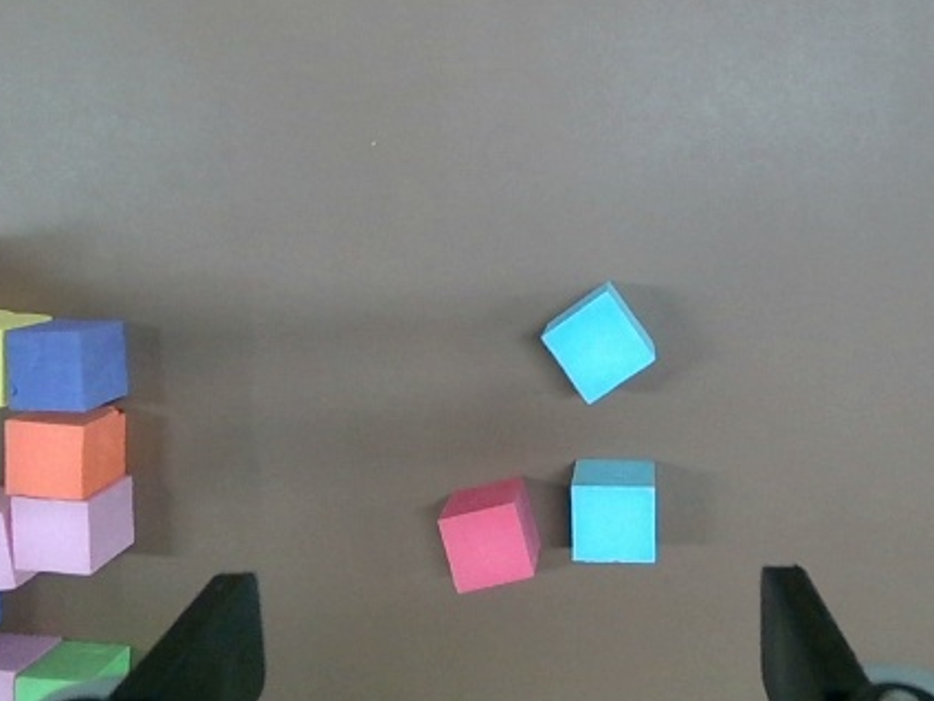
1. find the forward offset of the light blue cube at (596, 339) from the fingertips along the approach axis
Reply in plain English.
440mm in the pointing direction.
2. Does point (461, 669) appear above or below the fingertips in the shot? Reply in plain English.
In the shot, point (461, 669) is below the fingertips.
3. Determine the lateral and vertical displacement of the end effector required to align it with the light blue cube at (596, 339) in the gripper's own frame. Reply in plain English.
Go 34mm right and 39mm down.
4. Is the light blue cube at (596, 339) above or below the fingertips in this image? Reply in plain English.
The light blue cube at (596, 339) appears above the fingertips in the image.
